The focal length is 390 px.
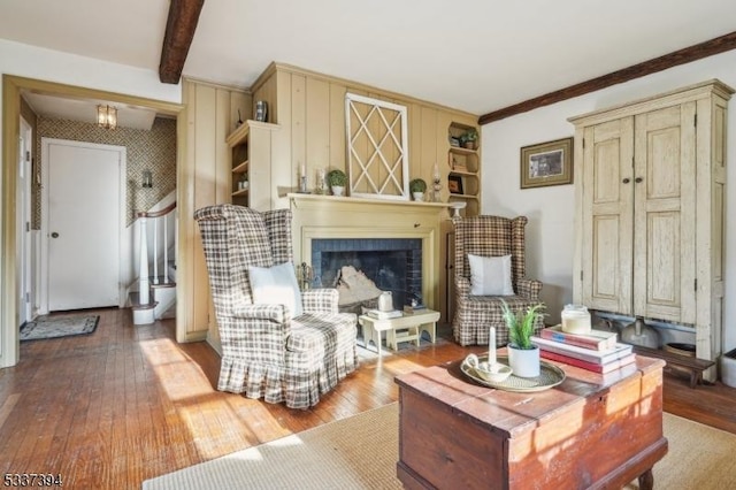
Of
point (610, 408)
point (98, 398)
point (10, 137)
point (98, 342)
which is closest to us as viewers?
point (610, 408)

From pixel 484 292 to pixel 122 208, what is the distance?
15.4 ft

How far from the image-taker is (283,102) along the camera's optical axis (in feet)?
11.0

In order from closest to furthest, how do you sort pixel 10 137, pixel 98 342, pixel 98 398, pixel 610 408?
pixel 610 408 → pixel 98 398 → pixel 10 137 → pixel 98 342

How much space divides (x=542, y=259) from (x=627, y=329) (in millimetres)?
1120

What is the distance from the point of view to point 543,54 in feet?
10.2

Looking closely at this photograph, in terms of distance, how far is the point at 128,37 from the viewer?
2.80 meters

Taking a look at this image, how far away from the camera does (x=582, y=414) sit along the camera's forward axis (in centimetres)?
124

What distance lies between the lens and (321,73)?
11.5ft

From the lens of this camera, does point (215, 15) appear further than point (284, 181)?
No

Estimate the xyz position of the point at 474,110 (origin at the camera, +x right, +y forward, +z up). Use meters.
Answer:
(1.23, 4.55, 1.55)

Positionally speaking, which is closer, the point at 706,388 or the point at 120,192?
the point at 706,388

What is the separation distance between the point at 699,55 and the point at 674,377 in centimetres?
239

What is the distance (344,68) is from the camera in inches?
134

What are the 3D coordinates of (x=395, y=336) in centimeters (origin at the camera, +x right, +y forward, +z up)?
(23, 330, -77)

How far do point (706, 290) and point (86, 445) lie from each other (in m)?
3.71

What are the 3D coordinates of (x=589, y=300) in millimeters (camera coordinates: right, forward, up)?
(1838, 3256, -463)

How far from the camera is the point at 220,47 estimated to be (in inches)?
118

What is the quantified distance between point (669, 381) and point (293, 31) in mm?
3568

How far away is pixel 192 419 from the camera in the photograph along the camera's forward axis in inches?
82.9

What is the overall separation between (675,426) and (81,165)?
250 inches

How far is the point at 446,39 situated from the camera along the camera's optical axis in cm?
288
